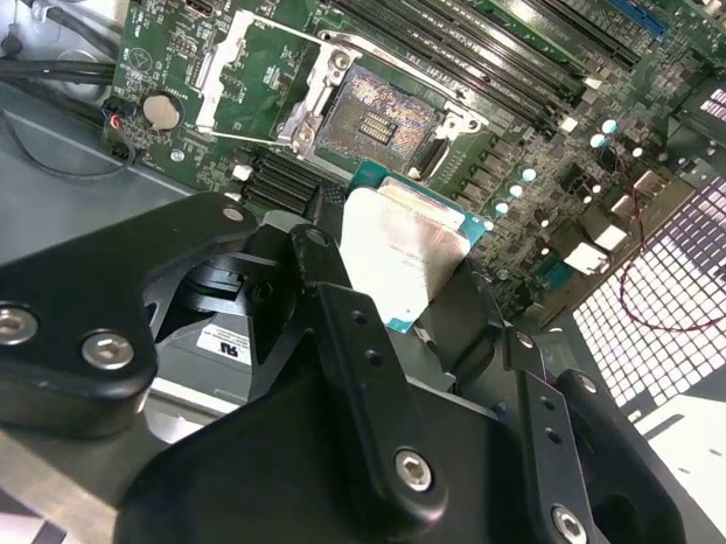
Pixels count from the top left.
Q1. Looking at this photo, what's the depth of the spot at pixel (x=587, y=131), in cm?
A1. In this image, the depth of the spot at pixel (x=587, y=131) is roughly 26.4 cm.

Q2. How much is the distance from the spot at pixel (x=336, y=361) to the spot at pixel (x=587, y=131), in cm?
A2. Measured in 3D, the distance from the spot at pixel (x=336, y=361) to the spot at pixel (x=587, y=131) is 25.1 cm.

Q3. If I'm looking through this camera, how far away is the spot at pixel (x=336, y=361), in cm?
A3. The distance from the camera to the spot at pixel (x=336, y=361) is 7.5 cm.

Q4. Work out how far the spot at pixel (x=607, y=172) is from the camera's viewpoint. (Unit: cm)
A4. The depth of the spot at pixel (x=607, y=172) is 27.8 cm.

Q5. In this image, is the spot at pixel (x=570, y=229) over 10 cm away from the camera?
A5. Yes

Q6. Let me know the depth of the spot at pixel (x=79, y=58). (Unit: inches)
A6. Along the camera's viewing axis, the spot at pixel (x=79, y=58) is 10.5 in out.

